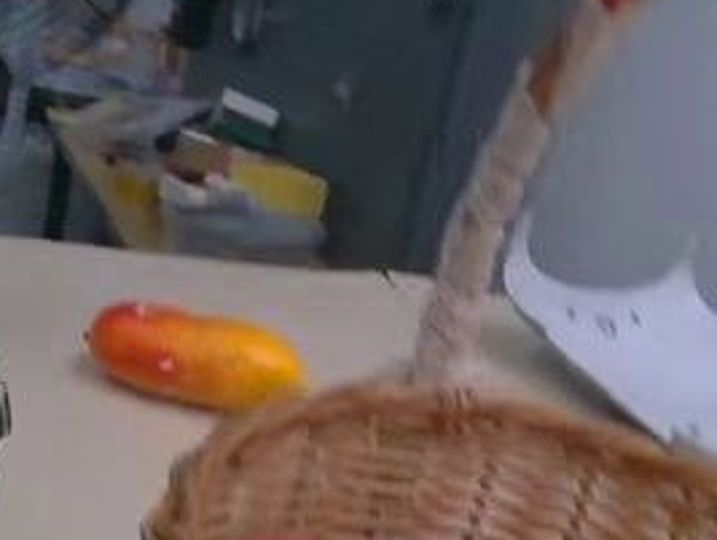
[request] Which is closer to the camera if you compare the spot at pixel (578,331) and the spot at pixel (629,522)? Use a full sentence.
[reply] Weighing the spot at pixel (578,331) against the spot at pixel (629,522) for camera distance, the nearer is the spot at pixel (629,522).
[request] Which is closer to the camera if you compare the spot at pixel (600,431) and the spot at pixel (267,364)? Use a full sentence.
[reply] Weighing the spot at pixel (600,431) against the spot at pixel (267,364) for camera distance, the nearer is the spot at pixel (600,431).
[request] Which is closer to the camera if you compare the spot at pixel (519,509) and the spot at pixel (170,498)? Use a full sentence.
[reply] Weighing the spot at pixel (519,509) against the spot at pixel (170,498) for camera distance, the nearer is the spot at pixel (170,498).
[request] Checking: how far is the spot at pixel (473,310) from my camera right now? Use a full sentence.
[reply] From the lens, the spot at pixel (473,310) is about 341mm away.
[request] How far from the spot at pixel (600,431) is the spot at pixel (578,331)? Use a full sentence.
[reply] distance from the spot at pixel (578,331) to the spot at pixel (600,431) is roughly 379mm
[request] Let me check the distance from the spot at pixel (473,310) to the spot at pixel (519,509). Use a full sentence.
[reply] In the real scene, the spot at pixel (473,310) and the spot at pixel (519,509) are separated by 71mm, point to point.
